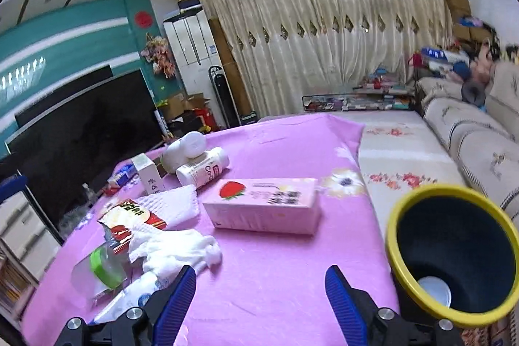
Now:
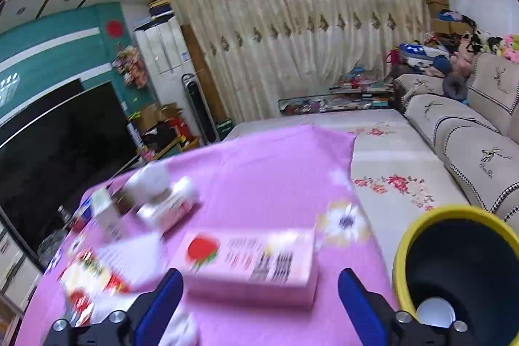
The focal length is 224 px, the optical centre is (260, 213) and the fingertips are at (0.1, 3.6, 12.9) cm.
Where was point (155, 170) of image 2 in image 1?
[195, 138]
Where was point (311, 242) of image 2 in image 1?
[314, 183]
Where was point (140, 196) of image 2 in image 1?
[179, 158]
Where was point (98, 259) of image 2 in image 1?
[137, 205]
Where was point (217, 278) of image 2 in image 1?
[241, 205]
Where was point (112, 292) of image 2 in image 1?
[150, 226]
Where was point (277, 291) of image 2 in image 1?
[286, 214]
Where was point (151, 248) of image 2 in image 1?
[187, 196]
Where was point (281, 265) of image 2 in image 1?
[291, 199]
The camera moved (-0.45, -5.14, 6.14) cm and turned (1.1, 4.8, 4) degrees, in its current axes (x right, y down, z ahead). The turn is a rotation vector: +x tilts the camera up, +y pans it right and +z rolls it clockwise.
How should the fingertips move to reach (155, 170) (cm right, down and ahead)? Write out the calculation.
Same point in image 1: (195, 138)
Lens distortion: too large to triangulate
Depth by eye: about 26.4 cm
Right of the camera: about -13.5 cm
Down from the camera: about -5.5 cm
Offset = (right, down, depth) - fingertips = (-13.5, -5.5, 26.4) - (0.1, 3.6, 12.9) = (-13.6, -9.1, 13.5) cm
Between the fingers? no
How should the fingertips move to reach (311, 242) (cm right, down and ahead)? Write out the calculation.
Same point in image 1: (314, 183)
Lens distortion: small
With the camera's turn undone = (314, 183) rotated by (-1.1, -4.8, -4) degrees = (292, 185)
Parallax in y = 185 - 242 = -57 px
Pixels from centre = 185 - 213 = -28 px
Depth = (focal length * move down - pixels from centre * move ahead) / parallax = (224 * (-5.14) - (-28) * 6.14) / (-57) = (-1151.36 - (-171.92)) / (-57) = -979.44 / (-57) = 17.2 cm
Right of the camera: about 4.1 cm
Down from the camera: about 2.3 cm
Offset = (right, down, depth) - fingertips = (4.1, 2.3, 17.2) - (0.1, 3.6, 12.9) = (4.0, -1.3, 4.3) cm
Between the fingers? no
